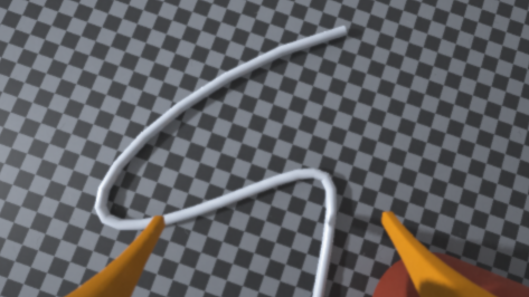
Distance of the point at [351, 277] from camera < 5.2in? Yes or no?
no
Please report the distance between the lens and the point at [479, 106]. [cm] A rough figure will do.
It's 18cm away.
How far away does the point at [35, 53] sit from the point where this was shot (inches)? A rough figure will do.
I'd say 7in.
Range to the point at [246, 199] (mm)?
176mm.
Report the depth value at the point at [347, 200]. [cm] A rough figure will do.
18cm from the camera.
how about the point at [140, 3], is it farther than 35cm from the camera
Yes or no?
no
